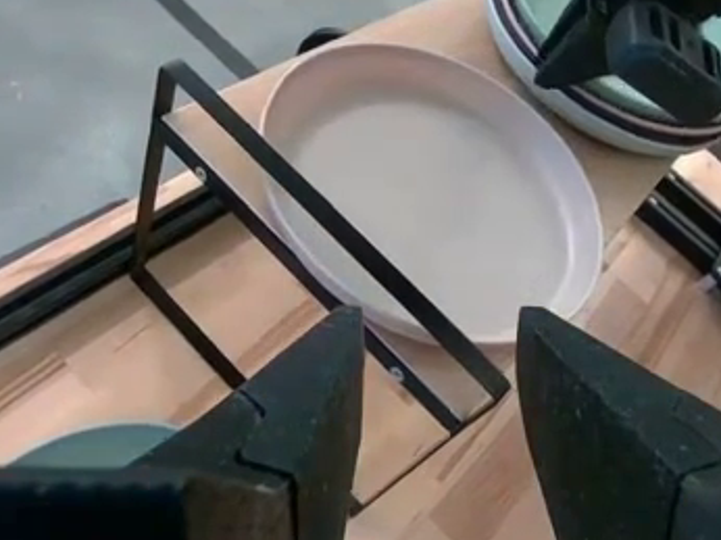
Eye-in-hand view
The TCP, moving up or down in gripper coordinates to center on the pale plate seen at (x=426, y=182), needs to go 4.8 cm down.
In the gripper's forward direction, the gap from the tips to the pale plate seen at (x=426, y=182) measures 24.9 cm.
